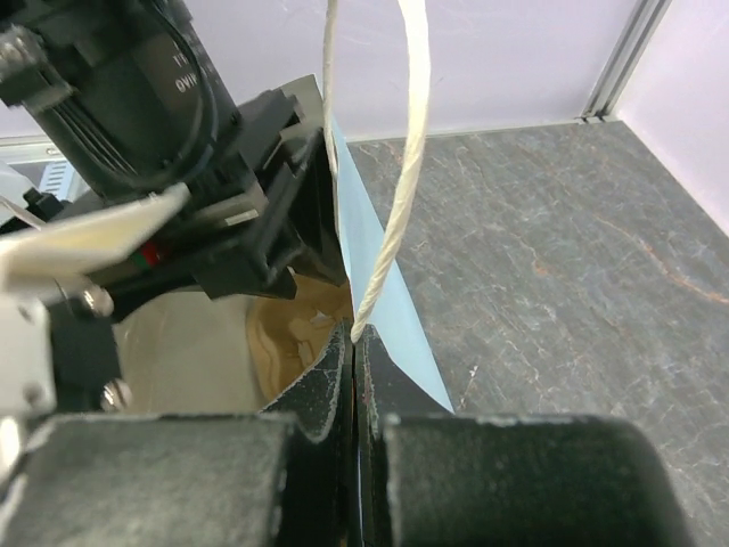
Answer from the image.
Point [305, 283] and point [691, 52]: which is further from the camera? Tell me briefly.
Looking at point [305, 283] and point [691, 52], the one further back is point [691, 52].
depth from camera for point [286, 427]
Tell me briefly.
The distance from the camera to point [286, 427] is 1.4 inches.
From the camera's point of view, is point [402, 382] more than 6 inches away?
no
How far is point [305, 283] located from point [286, 427]? Tell me briefly.
Going straight from point [305, 283] to point [286, 427] covers 13.2 inches.
Quick one: depth of point [223, 146]? Tell me briefly.
In camera coordinates, point [223, 146] has a depth of 5.0 inches.
